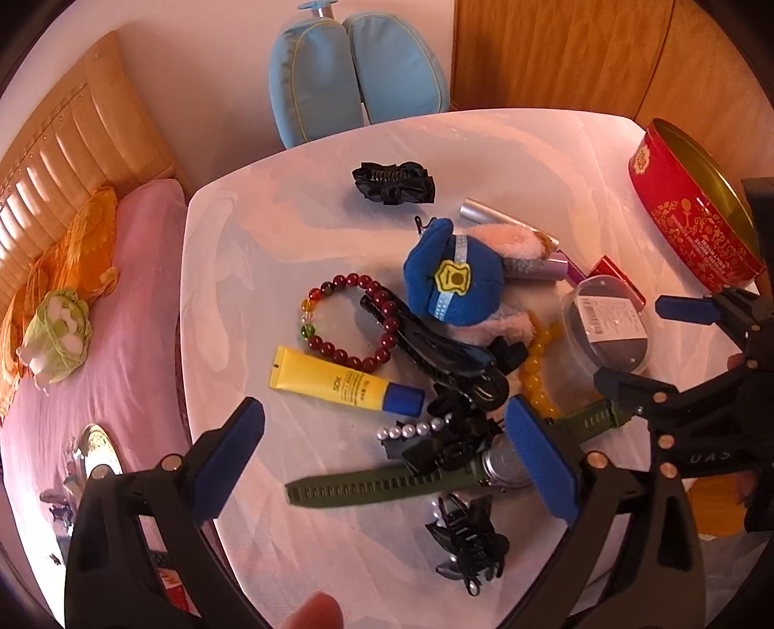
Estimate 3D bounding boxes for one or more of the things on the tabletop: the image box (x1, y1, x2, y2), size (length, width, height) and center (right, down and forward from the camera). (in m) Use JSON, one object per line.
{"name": "yellow tube", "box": [269, 346, 424, 417], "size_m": [0.097, 0.026, 0.018], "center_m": [-0.027, 0.043, 0.175]}

